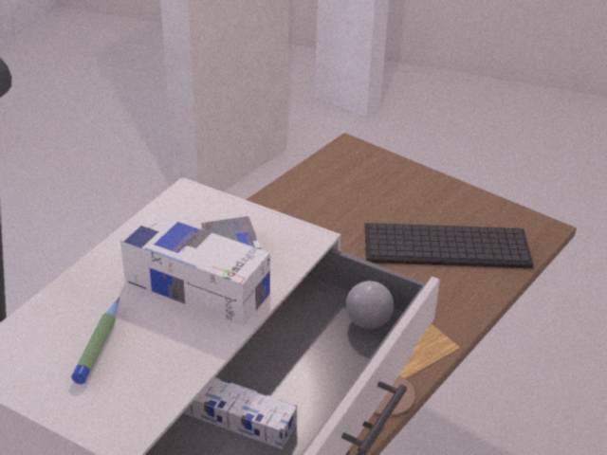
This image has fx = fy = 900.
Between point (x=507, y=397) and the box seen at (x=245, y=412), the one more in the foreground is the box seen at (x=245, y=412).
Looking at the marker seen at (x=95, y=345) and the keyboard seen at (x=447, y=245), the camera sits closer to the marker.
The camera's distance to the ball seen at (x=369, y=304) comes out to 1.23 metres.
